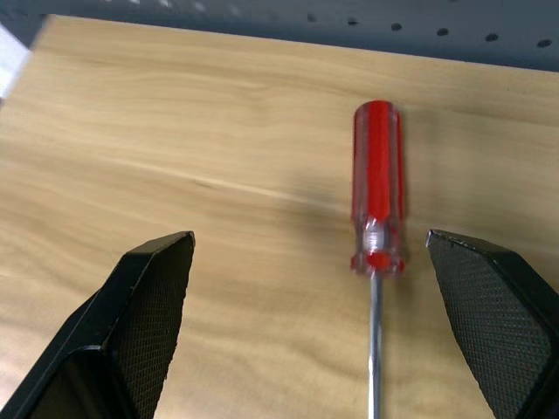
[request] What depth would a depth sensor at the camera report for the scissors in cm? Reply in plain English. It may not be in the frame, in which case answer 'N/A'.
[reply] N/A
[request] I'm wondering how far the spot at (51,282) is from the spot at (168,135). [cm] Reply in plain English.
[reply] Roughly 10.4cm in a straight line.
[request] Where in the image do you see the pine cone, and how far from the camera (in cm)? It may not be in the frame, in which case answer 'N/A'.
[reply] N/A
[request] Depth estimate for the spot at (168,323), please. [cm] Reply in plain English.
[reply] The depth is 7.8cm.
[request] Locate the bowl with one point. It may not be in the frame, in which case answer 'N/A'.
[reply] N/A
